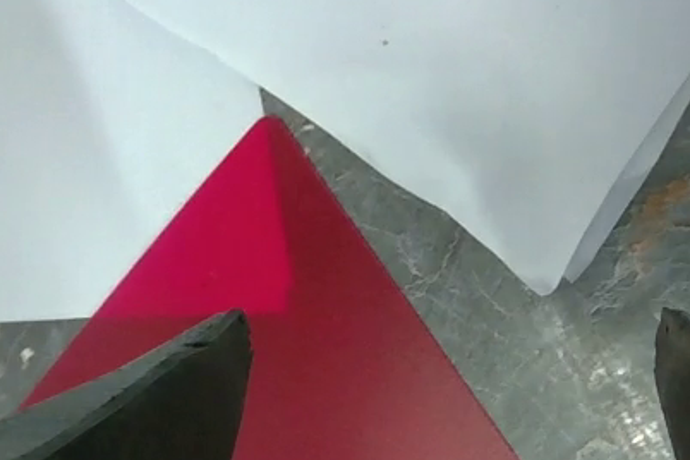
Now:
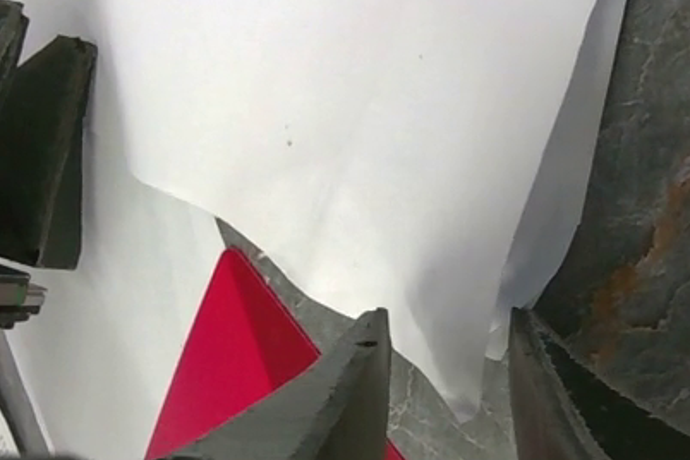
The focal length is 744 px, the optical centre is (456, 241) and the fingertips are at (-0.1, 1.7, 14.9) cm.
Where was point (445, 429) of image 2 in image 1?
[474, 298]
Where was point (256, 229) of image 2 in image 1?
[317, 108]
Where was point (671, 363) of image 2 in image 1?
out of view
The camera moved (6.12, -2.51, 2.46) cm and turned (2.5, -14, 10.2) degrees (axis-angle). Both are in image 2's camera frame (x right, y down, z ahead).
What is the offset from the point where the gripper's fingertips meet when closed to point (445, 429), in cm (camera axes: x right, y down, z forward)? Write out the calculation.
Match in image 1: (474, 298)
Lens distortion: small
With the camera's turn undone = (474, 298) rotated by (-2.5, 14, -10.2) degrees = (674, 313)
Shift in x = 674 - 445 = 229 px
Pixels from centre = 674 - 456 = 218 px
Depth = (focal length * move right - pixels from centre * move ahead) / shift = (744 * 6.12 - 218 * 2.46) / 229 = (4553.28 - 536.28) / 229 = 4017 / 229 = 17.5 cm
Right of the camera = (x - centre x) * depth / focal length = (445 - 456) * 17.5 / 744 = -0.3 cm
Down from the camera = (y - centre y) * depth / focal length = (429 - 241) * 17.5 / 744 = 4.4 cm
From the fingertips = (right, down, depth) - fingertips = (-0.3, 4.4, 17.5) - (-0.1, 1.7, 14.9) = (-0.2, 2.7, 2.6) cm
Would closing now pinch that exact spot? no
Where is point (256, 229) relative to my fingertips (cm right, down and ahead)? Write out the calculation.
Match in image 1: (317, 108)
Lens distortion: small
With the camera's turn undone = (317, 108) rotated by (-2.5, 14, -10.2) degrees = (482, 153)
Shift in x = 482 - 256 = 226 px
Pixels from centre = 482 - 456 = 26 px
Depth = (focal length * move right - pixels from centre * move ahead) / shift = (744 * 6.12 - 26 * 2.46) / 226 = (4553.28 - 63.96) / 226 = 4489.32 / 226 = 19.9 cm
Right of the camera = (x - centre x) * depth / focal length = (256 - 456) * 19.9 / 744 = -5.3 cm
Down from the camera = (y - centre y) * depth / focal length = (229 - 241) * 19.9 / 744 = -0.3 cm
From the fingertips = (right, down, depth) - fingertips = (-5.3, -0.3, 19.9) - (-0.1, 1.7, 14.9) = (-5.2, -2.0, 5.0) cm
Would closing now pinch that exact spot? no
